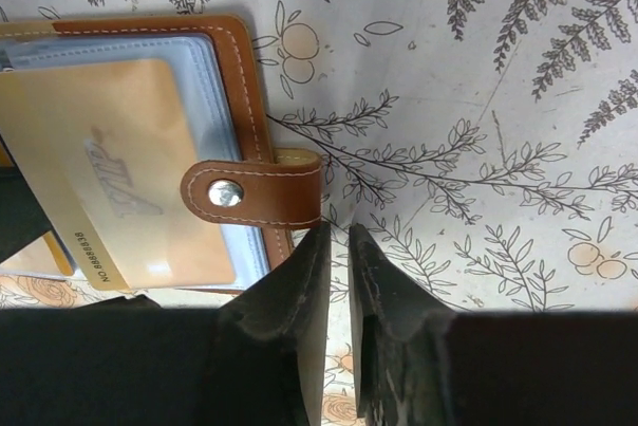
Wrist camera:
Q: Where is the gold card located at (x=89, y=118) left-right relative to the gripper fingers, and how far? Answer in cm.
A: 7.3 centimeters to the left
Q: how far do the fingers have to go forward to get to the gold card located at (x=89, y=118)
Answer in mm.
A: approximately 17 millimeters
